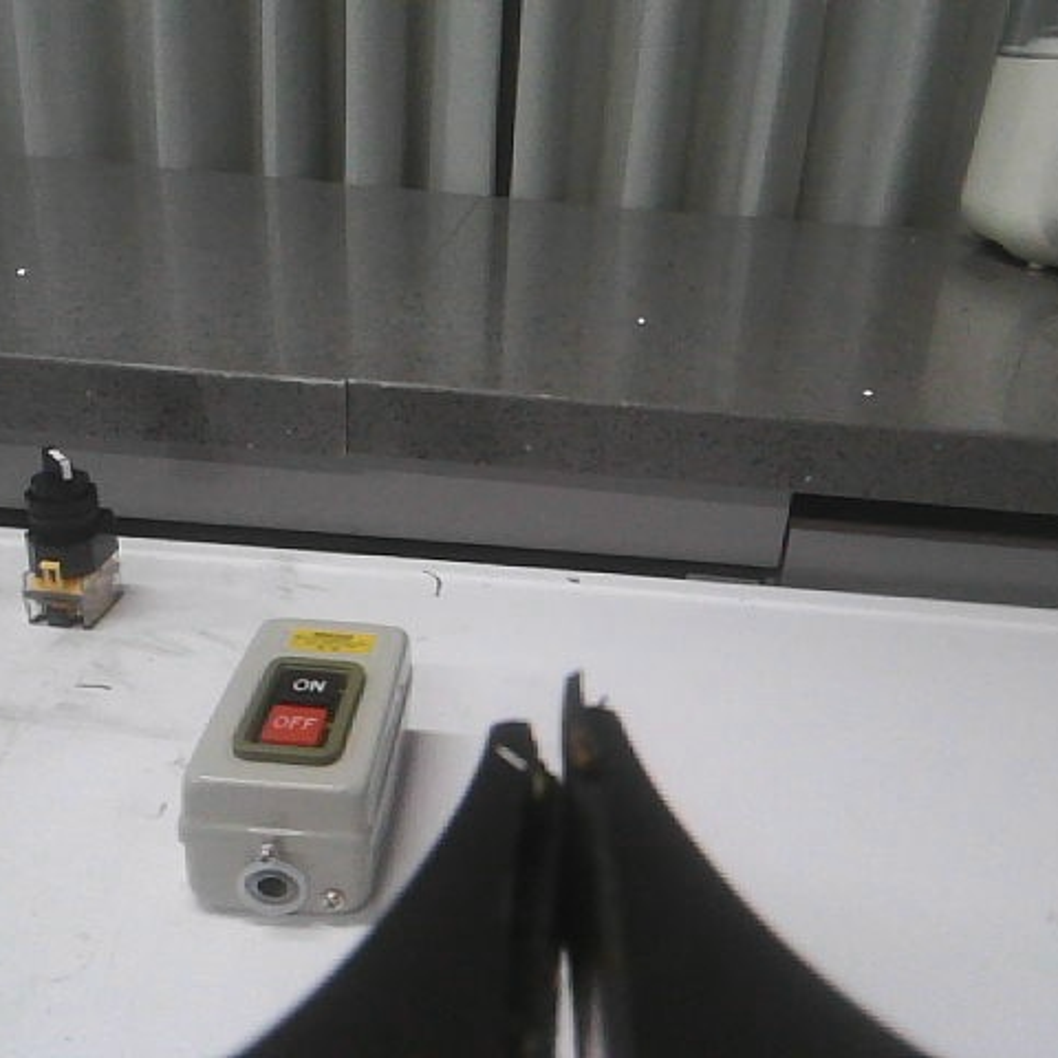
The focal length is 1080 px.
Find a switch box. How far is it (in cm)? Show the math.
Pixel: (292, 772)
Endpoints: (193, 756), (394, 778)
Size in pixels = sqrt((394 - 193)**2 + (778 - 756)**2) = 202 px
Physical size ~ 6.4 cm
Depth = focal length * physical size / size in pixels = 1080 * 6.4 / 202 = 34.2 cm
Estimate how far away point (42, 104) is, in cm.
108.0
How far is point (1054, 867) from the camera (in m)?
0.382
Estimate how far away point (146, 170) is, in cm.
107.0
